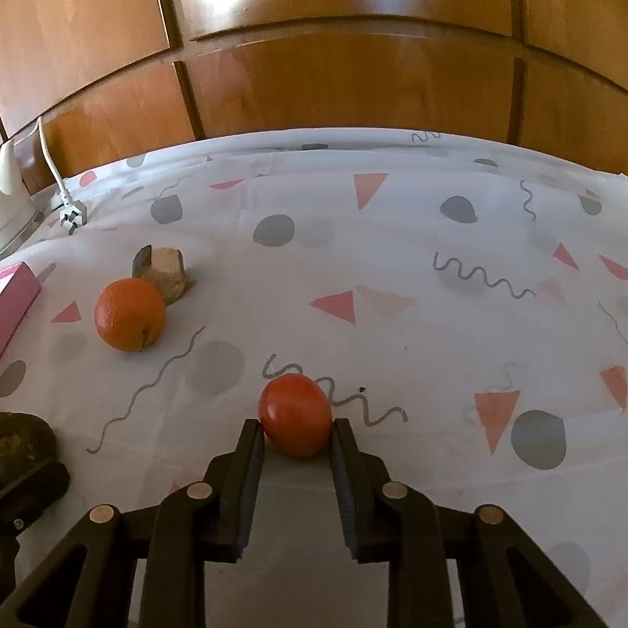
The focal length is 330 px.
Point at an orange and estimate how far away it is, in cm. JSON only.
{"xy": [131, 307], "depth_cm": 14.5}
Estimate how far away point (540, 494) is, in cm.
9.1
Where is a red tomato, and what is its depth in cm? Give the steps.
Pixel: (295, 415)
Endpoints: (279, 377), (313, 454)
Apparent size = sqrt((313 - 279)^2 + (454 - 377)^2) = 84 px
True size: about 3.0 cm
Distance = focal length * true size / apparent size = 330 * 3.0 / 84 = 11.8 cm
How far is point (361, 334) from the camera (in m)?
0.155
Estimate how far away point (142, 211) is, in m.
0.246
